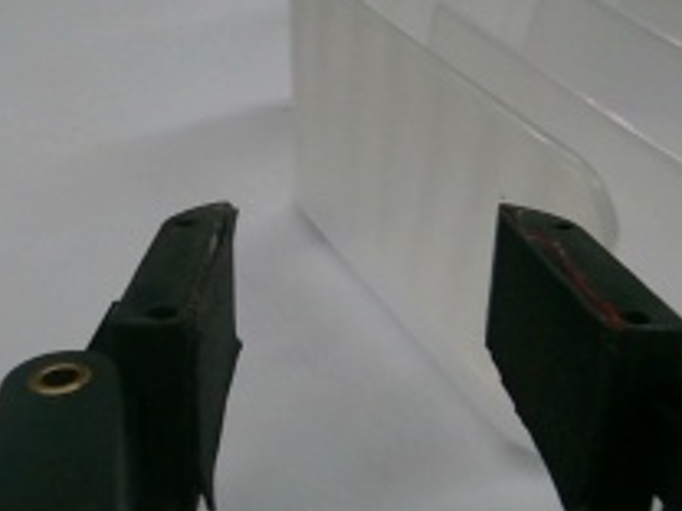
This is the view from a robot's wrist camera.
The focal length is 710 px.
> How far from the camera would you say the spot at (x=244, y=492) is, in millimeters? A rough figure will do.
169 millimeters
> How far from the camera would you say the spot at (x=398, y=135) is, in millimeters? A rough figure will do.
167 millimeters
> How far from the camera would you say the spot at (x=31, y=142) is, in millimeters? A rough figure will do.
249 millimeters
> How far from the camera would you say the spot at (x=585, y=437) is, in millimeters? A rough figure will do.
80 millimeters
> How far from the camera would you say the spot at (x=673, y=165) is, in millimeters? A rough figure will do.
178 millimeters
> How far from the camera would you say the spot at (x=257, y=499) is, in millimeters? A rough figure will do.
168 millimeters
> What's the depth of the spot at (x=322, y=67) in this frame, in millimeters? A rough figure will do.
185 millimeters
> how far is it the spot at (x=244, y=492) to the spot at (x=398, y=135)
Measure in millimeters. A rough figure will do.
92 millimeters
